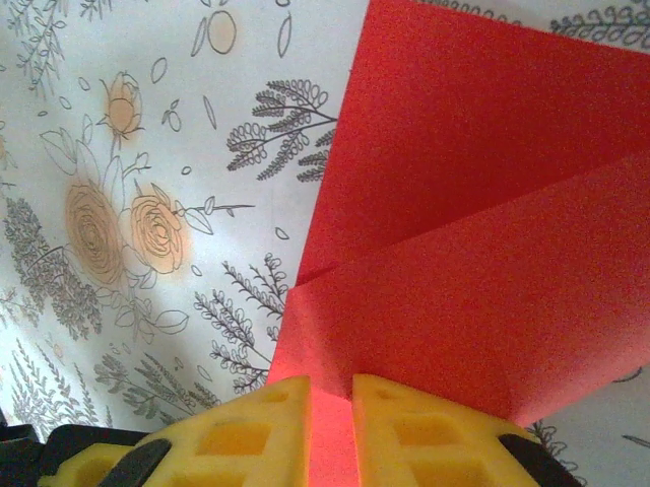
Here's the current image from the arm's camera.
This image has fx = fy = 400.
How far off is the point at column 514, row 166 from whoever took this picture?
~6.4 centimetres
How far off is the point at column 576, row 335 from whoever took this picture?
~6.5 centimetres
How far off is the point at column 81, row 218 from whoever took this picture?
~15.1 centimetres
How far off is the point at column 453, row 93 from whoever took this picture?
~6.6 centimetres
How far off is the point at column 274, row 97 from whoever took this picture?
~8.8 centimetres
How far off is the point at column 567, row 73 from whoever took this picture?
~5.7 centimetres
